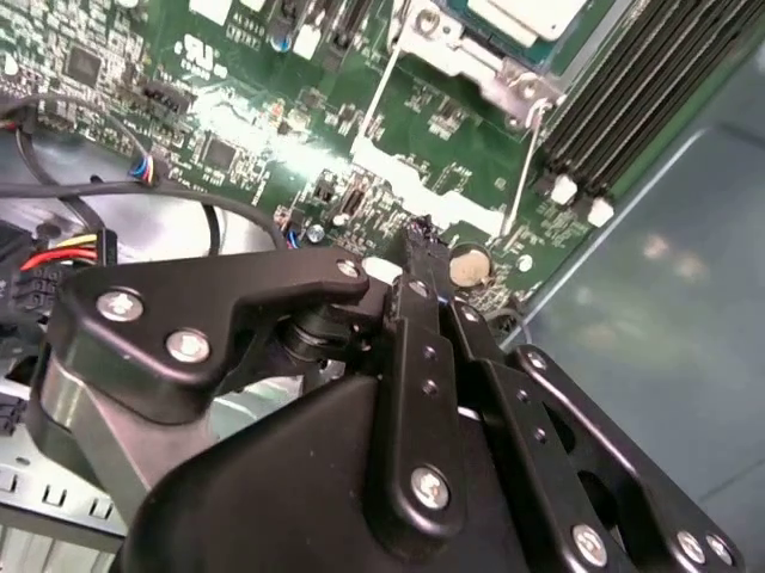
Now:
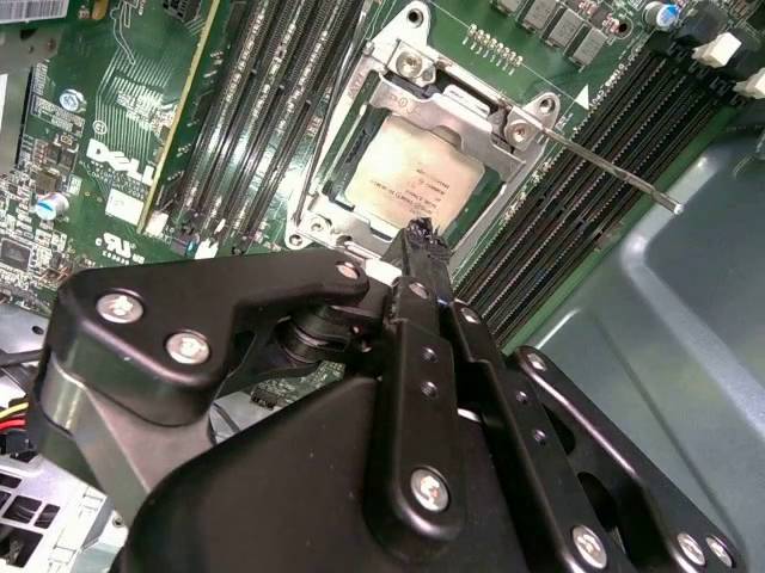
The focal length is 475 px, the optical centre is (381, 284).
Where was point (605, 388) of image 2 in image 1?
[757, 181]
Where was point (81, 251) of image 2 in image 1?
[158, 61]
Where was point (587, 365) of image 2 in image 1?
[725, 173]
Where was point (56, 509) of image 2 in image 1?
hidden
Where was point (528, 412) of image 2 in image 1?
on the gripper
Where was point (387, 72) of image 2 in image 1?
out of view
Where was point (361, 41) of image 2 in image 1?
out of view
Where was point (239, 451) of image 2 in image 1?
on the gripper
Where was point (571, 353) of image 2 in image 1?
[699, 171]
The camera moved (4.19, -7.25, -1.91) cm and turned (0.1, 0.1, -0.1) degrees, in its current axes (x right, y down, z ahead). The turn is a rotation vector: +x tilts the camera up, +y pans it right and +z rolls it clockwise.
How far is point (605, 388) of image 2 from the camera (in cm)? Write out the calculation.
Same point in image 1: (757, 181)
Lens distortion: small
Without the rotation = (757, 181) rotated by (-0.1, -0.1, 0.1) degrees = (756, 183)
Shift in y = 183 - 388 = -205 px
Pixels from centre = 183 - 284 = -101 px
Depth = (focal length * move down - pixels from centre * move ahead) / shift = (475 * (-7.25) - (-101) * (-1.91)) / (-205) = (-3443.75 - 192.91) / (-205) = -3636.66 / (-205) = 17.7 cm
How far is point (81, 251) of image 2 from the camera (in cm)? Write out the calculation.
Same point in image 1: (158, 61)
Lens distortion: small
Without the rotation = (158, 61) rotated by (-0.1, -0.1, 0.1) degrees = (158, 61)
Shift in y = 61 - 251 = -190 px
Pixels from centre = 61 - 284 = -223 px
Depth = (focal length * move down - pixels from centre * move ahead) / shift = (475 * (-7.25) - (-223) * (-1.91)) / (-190) = (-3443.75 - 425.93) / (-190) = -3869.68 / (-190) = 20.4 cm
